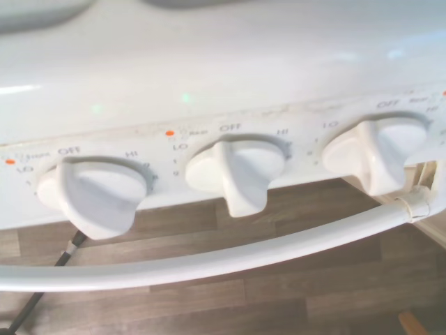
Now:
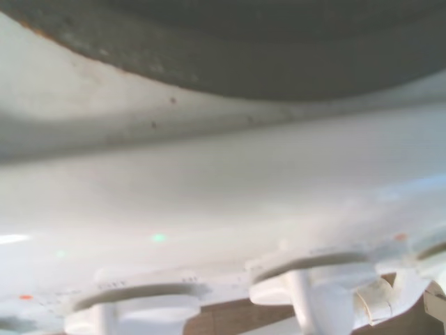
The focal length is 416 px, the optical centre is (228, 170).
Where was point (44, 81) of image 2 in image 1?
out of view
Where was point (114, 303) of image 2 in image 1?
[230, 143]
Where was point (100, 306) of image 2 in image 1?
[220, 144]
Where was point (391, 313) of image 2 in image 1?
[430, 212]
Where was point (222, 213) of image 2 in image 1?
[326, 46]
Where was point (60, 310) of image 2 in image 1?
[183, 160]
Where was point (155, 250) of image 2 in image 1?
[274, 80]
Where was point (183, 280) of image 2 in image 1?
[278, 132]
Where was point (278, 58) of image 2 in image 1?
out of view
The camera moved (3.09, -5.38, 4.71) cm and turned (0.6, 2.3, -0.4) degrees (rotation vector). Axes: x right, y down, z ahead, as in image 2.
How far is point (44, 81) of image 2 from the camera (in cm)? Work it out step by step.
Match in image 1: out of view, so can't triangulate
Depth by eye ≈ 10.9 cm
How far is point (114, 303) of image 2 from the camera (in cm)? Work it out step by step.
Match in image 1: (230, 143)
Lens distortion: small
Without the rotation = (230, 143) rotated by (-0.6, -2.3, 0.4) degrees = (213, 147)
Disparity in y = 147 - 303 = -156 px
Pixels from centre = 147 - 170 = -23 px
Depth = (focal length × move down - pixels from centre × move ahead) / disparity = (416 × (-5.38) - (-23) × 4.71) / (-156) = (-2238.08 - (-108.33)) / (-156) = -2129.75 / (-156) = 13.7 cm
